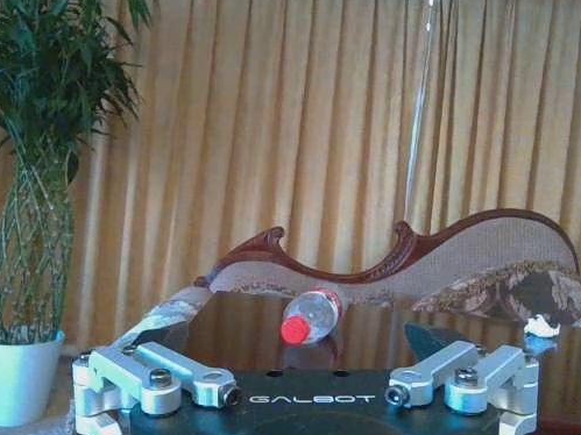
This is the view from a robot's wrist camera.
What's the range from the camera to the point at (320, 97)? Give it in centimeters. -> About 257.5 centimeters.
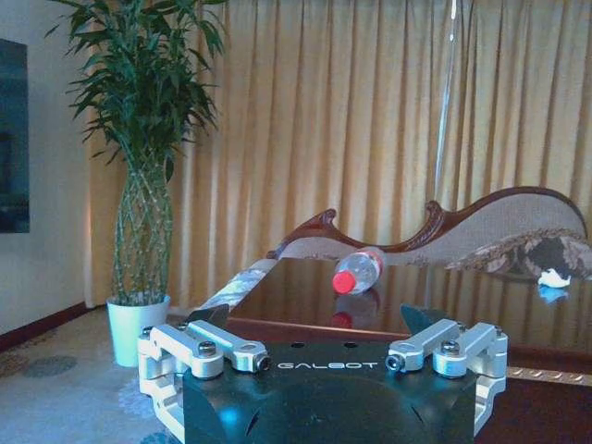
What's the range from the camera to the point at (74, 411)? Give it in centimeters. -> About 156.4 centimeters.
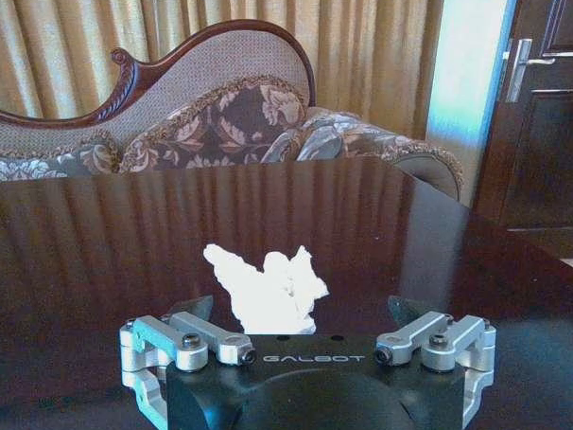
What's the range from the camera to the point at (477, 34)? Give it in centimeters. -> About 163.9 centimeters.
